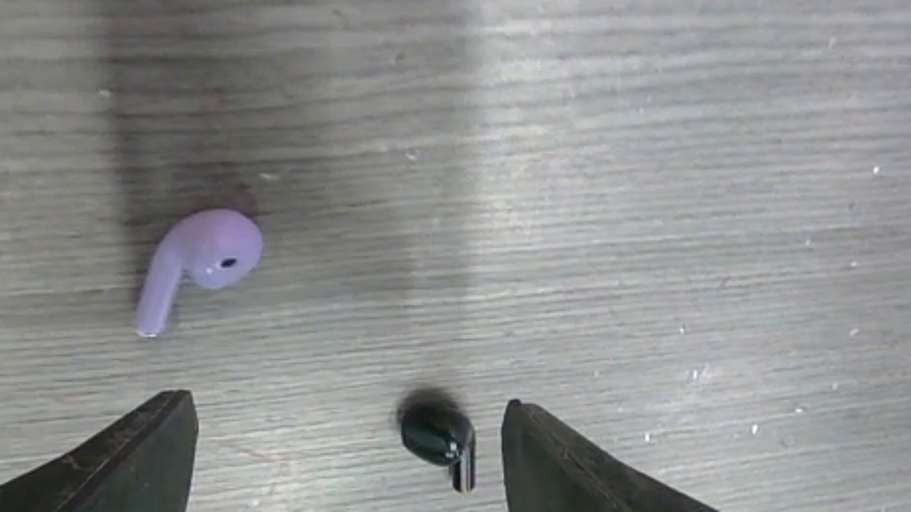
Euclidean distance to the black earbud located at (439,434) from fingertips: 42mm
Euclidean distance to the loose lilac earbud located at (199,264) from fingertips: 40mm
